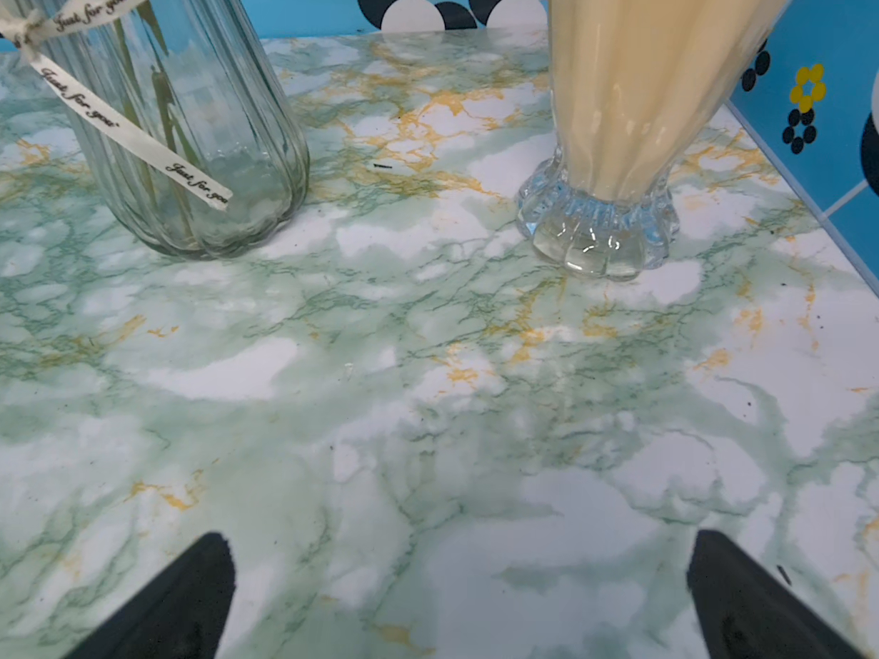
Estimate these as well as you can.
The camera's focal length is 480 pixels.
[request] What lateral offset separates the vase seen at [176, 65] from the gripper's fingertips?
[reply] 11.1 centimeters to the left
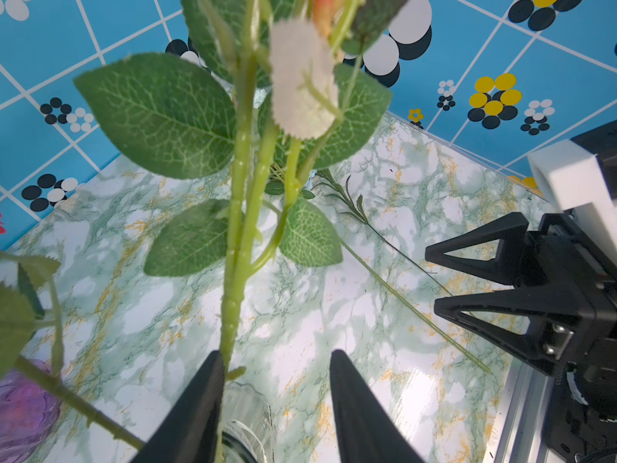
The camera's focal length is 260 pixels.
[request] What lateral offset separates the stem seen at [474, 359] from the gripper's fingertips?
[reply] 28.4 centimeters to the right
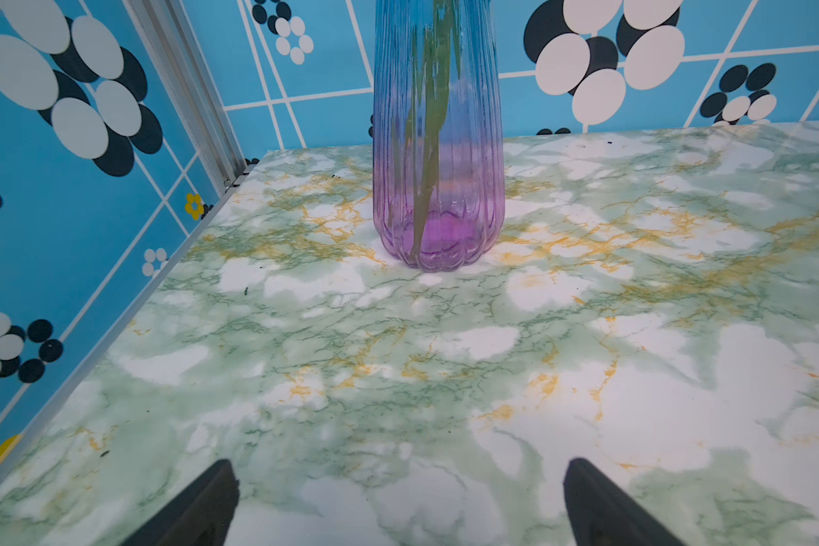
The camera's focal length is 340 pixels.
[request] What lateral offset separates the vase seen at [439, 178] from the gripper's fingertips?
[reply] 3.2 centimeters to the right
